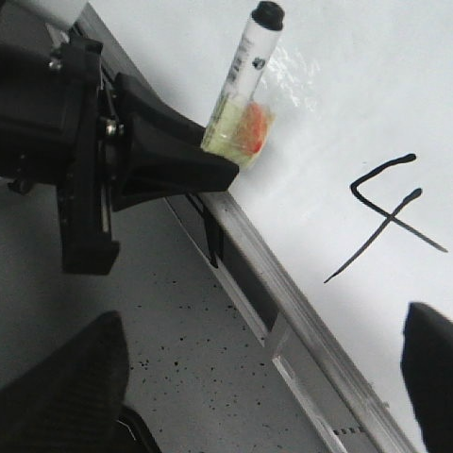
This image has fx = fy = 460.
Q: lateral delta fingertips to the black cap
Give it in inches.
A: 0.1 inches to the right, roughly.
Q: Along the gripper's pointing direction, how far is the fingertip plane from the black cap? Give it in inches.
A: 4.7 inches more.
Q: Homework: in the wrist camera image, how far above or below the gripper axis is the black cap? Give it in inches.
A: 3.2 inches up.
